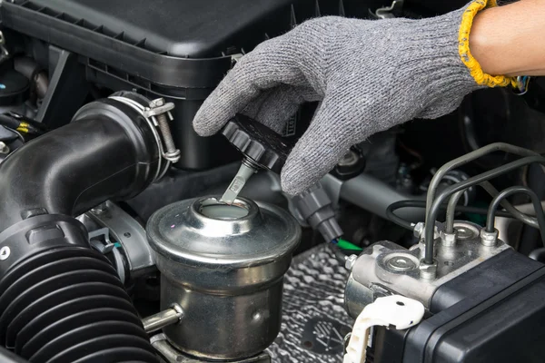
The picture puts the hose clamp at (x=153, y=131) at a depth of 30.7 inches.
Seen from the camera, the aluminum engine part at (x=410, y=270) lies at a depth of 25.7 inches.
Along the optical axis, pixel (x=60, y=79) is offset behind the black plastic cap at (x=257, y=142) by 5.5 inches.
The distance separating the hose clamp at (x=153, y=131) and the aluminum engine part at (x=410, y=270) is roughly 8.9 inches.
The distance between the lens and the hex bolt at (x=165, y=130) is 30.6 inches.
